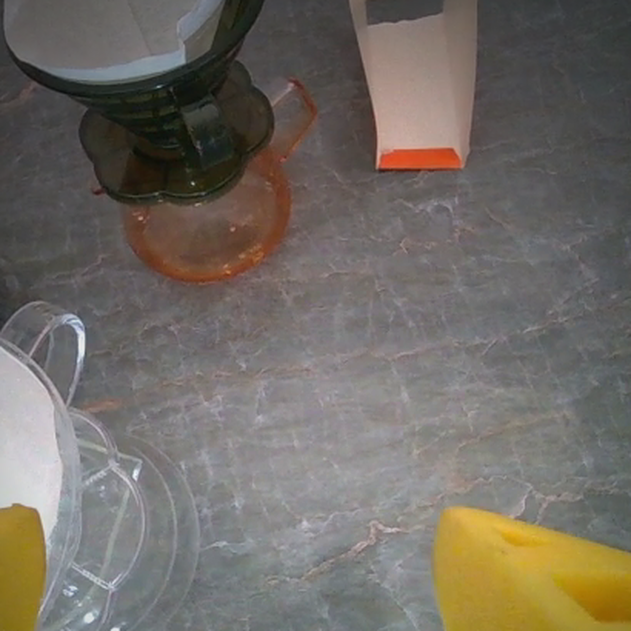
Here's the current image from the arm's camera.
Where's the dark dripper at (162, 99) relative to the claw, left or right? Left for the dark dripper at (162, 99).
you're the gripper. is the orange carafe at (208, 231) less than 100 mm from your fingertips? no
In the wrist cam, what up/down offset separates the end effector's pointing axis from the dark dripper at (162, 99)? Nudge it 45 mm up.
